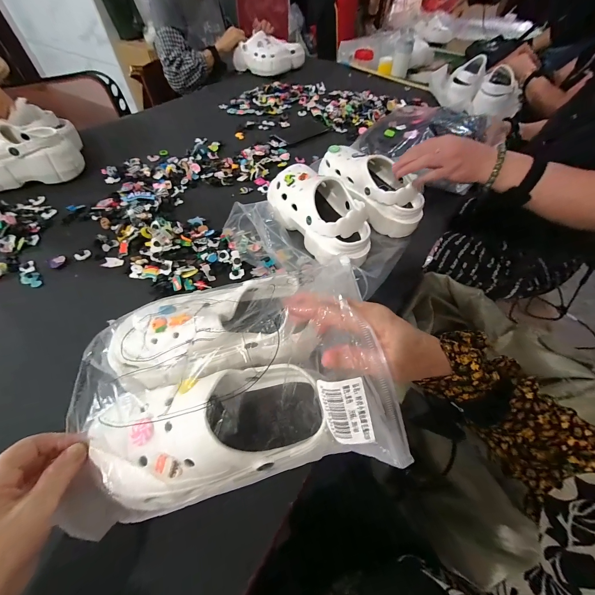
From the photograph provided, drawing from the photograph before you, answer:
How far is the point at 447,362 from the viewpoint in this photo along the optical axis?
237 mm

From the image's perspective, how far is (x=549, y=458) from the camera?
0.248m

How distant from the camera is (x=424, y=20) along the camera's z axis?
185.2cm

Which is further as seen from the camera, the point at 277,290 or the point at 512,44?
the point at 512,44

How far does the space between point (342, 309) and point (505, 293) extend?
85.2 cm

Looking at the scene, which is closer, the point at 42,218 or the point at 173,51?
the point at 42,218

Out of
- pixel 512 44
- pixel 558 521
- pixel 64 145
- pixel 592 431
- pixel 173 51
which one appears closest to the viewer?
pixel 558 521

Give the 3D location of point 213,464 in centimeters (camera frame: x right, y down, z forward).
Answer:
(-7.3, 14.4, 22.9)

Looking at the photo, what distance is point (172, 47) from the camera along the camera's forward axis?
3.196ft

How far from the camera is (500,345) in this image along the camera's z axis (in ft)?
2.285

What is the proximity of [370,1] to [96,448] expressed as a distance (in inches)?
107.83

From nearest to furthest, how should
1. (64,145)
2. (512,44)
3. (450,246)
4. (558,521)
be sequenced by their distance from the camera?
(558,521) < (64,145) < (450,246) < (512,44)

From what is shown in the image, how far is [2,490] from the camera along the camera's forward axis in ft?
0.654

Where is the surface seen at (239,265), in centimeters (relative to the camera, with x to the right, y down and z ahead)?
(-10.3, -5.8, 47.7)

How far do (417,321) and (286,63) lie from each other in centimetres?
113.0

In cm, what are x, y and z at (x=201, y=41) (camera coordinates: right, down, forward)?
(-39.7, -106.4, 110.2)

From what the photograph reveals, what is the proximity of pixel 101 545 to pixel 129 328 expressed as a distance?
20.5 cm

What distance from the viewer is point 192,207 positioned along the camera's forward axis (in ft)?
1.871

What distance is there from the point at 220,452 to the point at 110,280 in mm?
382

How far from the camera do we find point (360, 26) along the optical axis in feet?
6.144

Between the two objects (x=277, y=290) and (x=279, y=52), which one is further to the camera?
(x=279, y=52)

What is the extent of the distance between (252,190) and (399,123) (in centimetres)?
40.6

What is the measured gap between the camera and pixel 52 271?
461 mm
